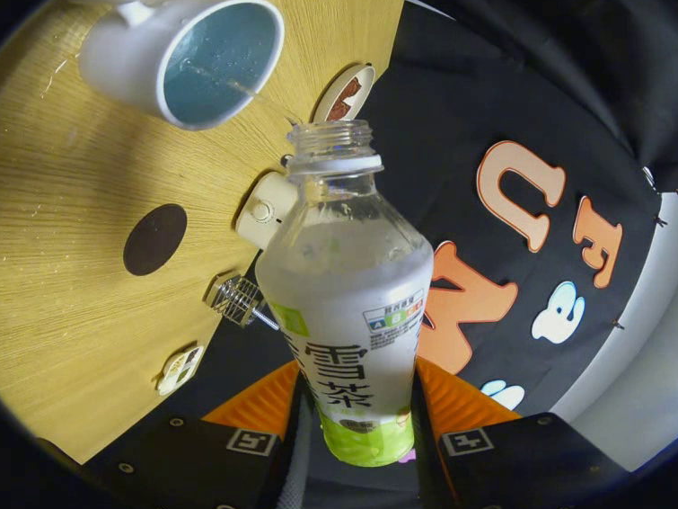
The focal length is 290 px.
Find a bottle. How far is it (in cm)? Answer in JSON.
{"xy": [345, 259], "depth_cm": 8.2}
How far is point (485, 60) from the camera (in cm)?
76.2
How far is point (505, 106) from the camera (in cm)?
77.1
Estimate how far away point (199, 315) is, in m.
0.56
